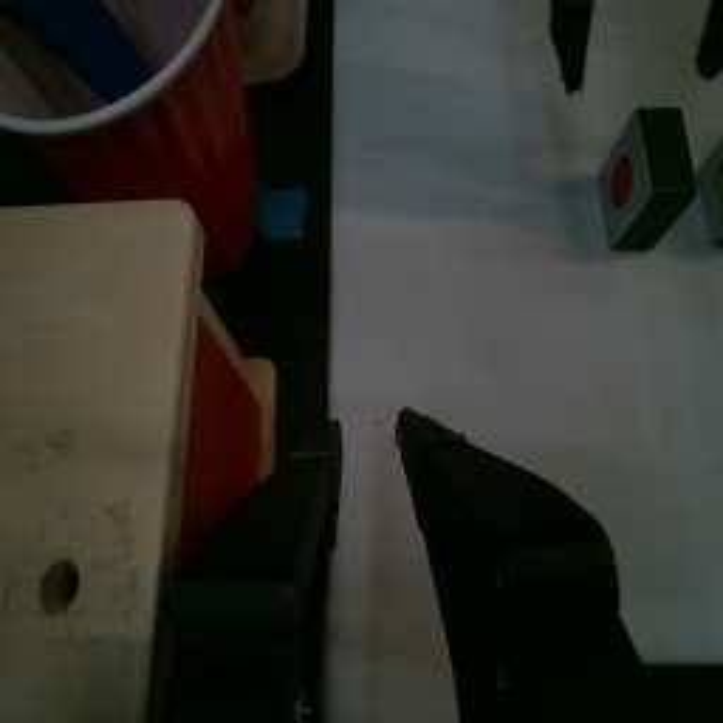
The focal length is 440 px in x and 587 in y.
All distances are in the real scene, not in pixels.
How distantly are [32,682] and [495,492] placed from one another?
0.09 m

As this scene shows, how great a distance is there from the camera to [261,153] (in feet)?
0.77

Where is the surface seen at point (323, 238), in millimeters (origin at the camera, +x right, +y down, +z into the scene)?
(-20, -46, 216)

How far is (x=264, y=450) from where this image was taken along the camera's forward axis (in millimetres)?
185

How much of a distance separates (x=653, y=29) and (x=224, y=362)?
0.27 m

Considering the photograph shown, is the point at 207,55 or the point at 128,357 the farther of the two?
the point at 207,55

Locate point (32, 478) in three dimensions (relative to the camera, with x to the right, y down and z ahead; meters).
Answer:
(-0.070, 0.018, 0.091)

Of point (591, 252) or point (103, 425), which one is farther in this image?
point (591, 252)

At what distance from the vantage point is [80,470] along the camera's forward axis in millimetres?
91

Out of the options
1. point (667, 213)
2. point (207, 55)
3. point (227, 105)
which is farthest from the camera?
point (667, 213)

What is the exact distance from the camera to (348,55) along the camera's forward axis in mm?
247

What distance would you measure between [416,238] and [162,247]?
133 millimetres

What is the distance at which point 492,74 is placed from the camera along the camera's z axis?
23.9 centimetres

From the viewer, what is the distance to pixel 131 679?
0.08 m

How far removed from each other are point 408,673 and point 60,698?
0.379 feet

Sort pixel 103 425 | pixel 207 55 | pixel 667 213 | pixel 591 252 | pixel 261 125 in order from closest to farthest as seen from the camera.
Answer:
pixel 103 425
pixel 207 55
pixel 667 213
pixel 591 252
pixel 261 125

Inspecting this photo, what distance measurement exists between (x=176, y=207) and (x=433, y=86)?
0.584 ft

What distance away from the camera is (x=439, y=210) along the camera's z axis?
0.22m

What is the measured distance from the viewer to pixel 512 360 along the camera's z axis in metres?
0.19

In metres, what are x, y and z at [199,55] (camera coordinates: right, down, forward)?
(-0.048, -0.068, 0.126)

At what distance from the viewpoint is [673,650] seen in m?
0.16

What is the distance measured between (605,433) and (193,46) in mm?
185

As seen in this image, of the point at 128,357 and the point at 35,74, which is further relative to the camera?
the point at 35,74
